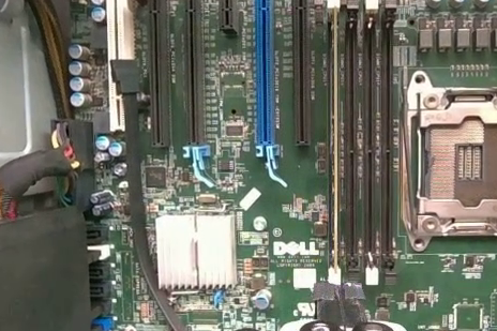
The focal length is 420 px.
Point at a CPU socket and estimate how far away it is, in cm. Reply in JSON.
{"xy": [468, 138], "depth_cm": 24.1}
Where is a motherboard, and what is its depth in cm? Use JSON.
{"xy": [349, 123], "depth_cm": 24.4}
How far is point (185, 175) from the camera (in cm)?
24.9
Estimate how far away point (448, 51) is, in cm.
24.1
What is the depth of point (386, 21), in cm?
23.6
